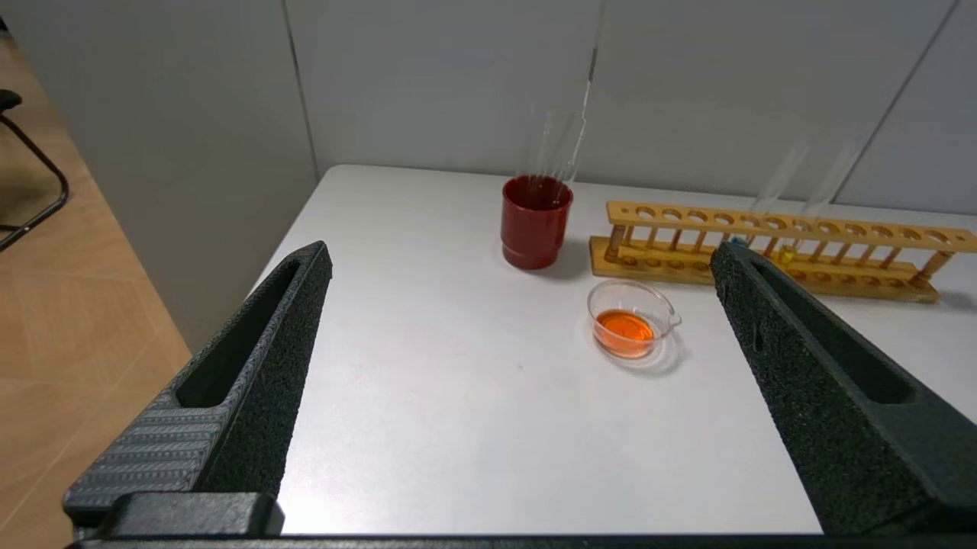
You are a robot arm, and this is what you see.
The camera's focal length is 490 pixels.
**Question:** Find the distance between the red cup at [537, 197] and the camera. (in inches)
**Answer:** It's roughly 23.6 inches from the lens.

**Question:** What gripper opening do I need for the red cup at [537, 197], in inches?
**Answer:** About 2.9 inches.

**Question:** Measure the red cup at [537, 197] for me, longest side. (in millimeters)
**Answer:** That's around 112 millimeters.

